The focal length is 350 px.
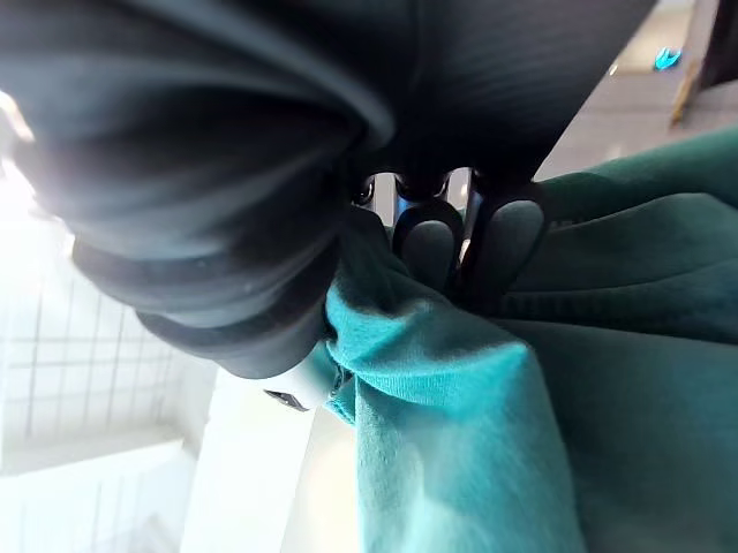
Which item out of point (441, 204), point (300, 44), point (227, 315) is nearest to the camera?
point (300, 44)

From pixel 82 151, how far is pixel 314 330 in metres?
0.048

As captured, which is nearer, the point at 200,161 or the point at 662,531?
the point at 200,161

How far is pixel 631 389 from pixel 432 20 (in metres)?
0.102

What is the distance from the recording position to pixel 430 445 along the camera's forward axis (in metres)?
0.076

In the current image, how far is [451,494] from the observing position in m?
0.072

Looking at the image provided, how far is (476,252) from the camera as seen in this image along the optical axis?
0.319 ft

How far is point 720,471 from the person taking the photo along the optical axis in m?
0.078

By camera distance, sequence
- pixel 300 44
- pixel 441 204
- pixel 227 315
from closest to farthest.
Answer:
pixel 300 44, pixel 227 315, pixel 441 204

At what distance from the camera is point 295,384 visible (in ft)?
0.261

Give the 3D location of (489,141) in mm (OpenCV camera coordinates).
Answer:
(28, -33, 76)

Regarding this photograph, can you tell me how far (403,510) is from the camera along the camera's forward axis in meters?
0.080

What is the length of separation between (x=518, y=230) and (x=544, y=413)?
0.045 m

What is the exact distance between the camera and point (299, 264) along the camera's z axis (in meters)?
0.062

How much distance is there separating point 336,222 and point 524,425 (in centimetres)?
5.4

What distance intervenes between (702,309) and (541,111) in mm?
91

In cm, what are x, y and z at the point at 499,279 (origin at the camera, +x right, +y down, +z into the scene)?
(4.1, -0.3, 10.3)

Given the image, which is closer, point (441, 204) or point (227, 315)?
point (227, 315)

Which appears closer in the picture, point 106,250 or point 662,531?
point 106,250

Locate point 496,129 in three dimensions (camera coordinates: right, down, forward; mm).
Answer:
(28, -34, 73)

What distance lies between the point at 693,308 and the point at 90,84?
0.154 meters

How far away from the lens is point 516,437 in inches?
2.66

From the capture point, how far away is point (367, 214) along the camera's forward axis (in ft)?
0.304
